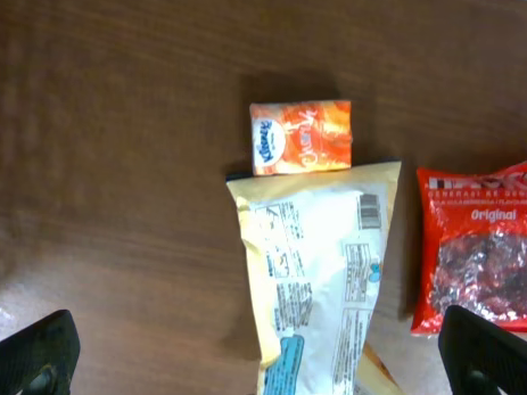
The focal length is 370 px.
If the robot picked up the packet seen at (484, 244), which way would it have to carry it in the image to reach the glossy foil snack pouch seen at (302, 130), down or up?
Up.

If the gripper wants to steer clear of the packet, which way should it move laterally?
Left.

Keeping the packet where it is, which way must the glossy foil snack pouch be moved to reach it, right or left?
Right.

